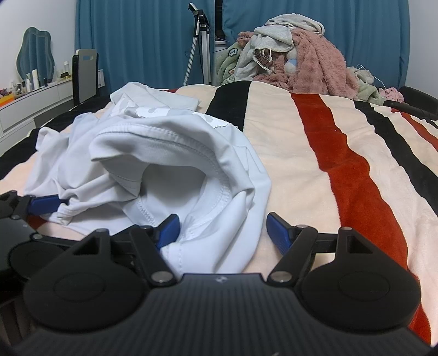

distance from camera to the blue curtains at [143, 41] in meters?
1.440 m

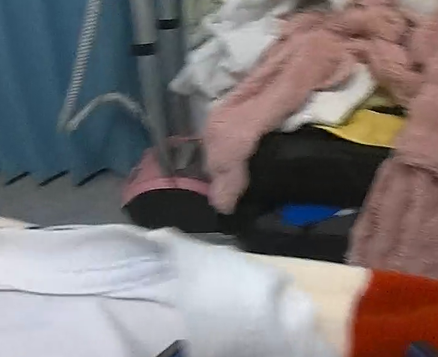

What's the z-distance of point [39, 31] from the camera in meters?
1.336 m

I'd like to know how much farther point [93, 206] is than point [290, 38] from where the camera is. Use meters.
0.715 m

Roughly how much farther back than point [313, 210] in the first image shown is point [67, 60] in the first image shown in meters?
1.255 m

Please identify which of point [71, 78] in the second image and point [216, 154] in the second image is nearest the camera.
Point [216, 154] in the second image

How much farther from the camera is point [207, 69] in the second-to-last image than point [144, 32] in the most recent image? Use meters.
0.320 m

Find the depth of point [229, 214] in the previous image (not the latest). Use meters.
0.125 m

